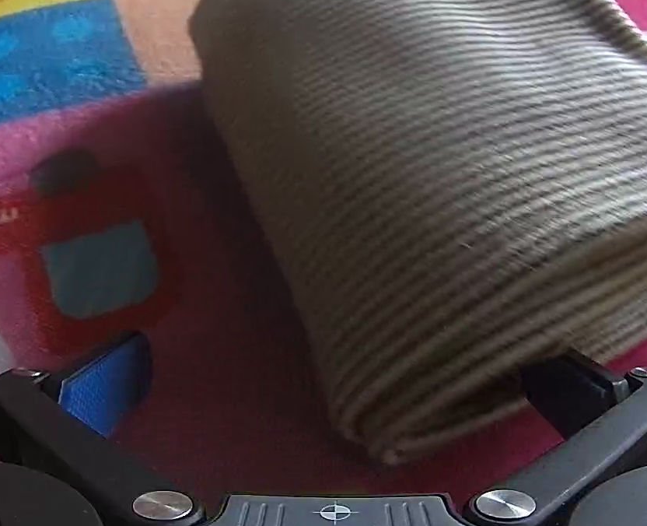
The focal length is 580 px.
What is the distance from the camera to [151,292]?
17.5 cm

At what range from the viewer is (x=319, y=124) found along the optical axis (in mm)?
151

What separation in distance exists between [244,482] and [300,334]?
0.158 ft

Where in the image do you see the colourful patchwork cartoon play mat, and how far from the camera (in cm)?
[21, 64], 24.7 cm

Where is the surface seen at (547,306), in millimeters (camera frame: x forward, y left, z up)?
(115, -46, -10)

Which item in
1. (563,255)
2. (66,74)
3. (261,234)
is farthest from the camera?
(66,74)

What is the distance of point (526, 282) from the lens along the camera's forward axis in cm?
11.3

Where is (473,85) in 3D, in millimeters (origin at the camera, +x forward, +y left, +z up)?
(139, -38, 44)

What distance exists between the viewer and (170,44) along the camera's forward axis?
0.879 feet

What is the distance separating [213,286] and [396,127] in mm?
77

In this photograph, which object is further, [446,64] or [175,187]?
[175,187]

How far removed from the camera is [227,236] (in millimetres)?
193

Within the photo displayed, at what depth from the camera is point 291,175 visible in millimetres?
154

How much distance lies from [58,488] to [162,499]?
1.4 cm

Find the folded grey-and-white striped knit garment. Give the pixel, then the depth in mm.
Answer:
[456,148], 131 mm

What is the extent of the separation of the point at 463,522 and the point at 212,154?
7.18 inches

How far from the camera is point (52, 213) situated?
0.628 feet

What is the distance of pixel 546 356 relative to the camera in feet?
0.39

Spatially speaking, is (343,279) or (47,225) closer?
(343,279)
